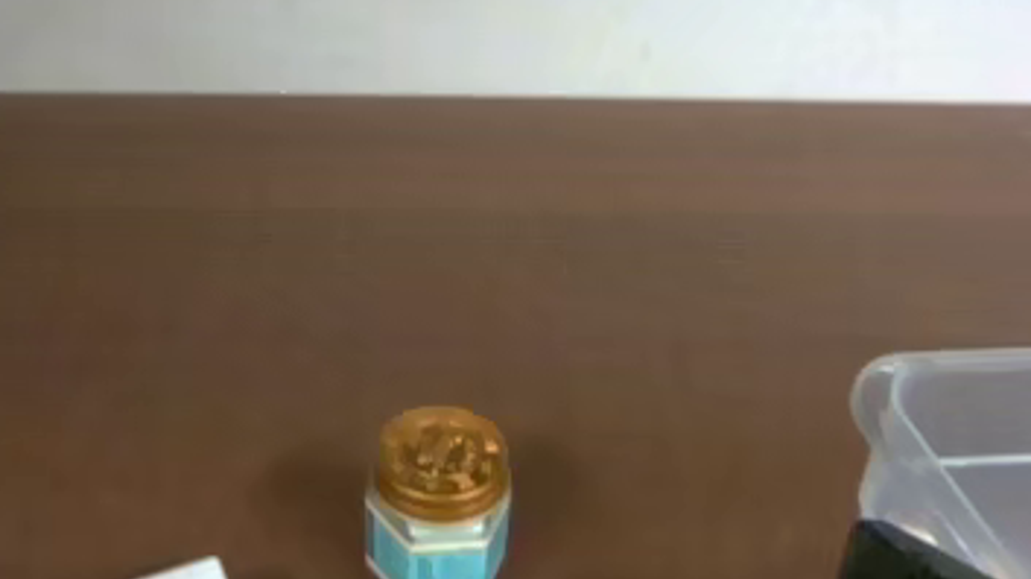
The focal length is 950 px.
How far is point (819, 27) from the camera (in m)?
0.60
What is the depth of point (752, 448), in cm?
34.6
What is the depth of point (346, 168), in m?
0.54
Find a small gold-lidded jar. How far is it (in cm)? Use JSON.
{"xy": [442, 463], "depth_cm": 26.8}
